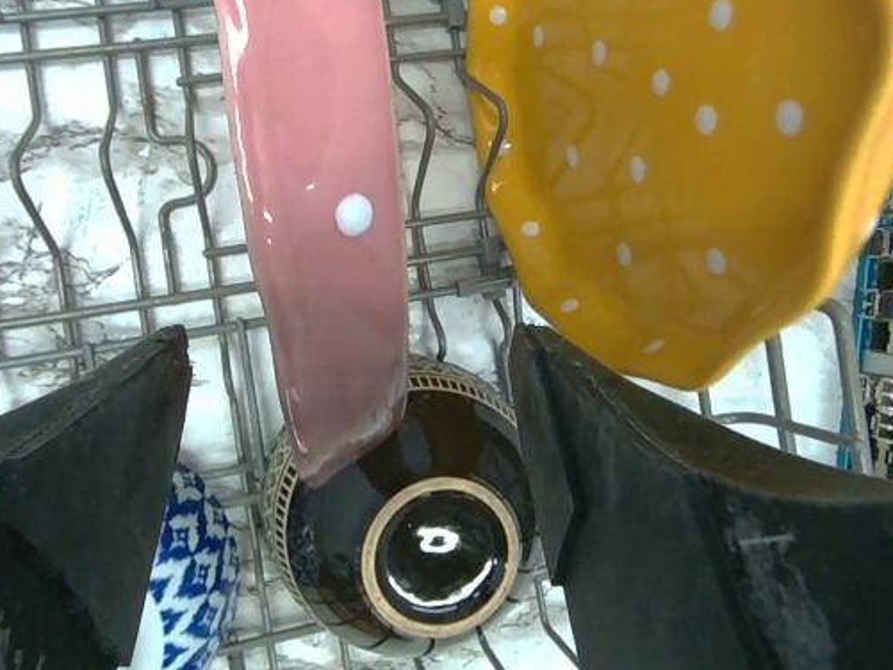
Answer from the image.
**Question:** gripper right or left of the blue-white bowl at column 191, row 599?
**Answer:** right

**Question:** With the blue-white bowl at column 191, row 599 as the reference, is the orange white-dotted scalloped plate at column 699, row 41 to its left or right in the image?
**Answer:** right

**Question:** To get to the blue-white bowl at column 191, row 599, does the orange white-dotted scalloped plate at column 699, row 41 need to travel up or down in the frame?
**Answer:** down

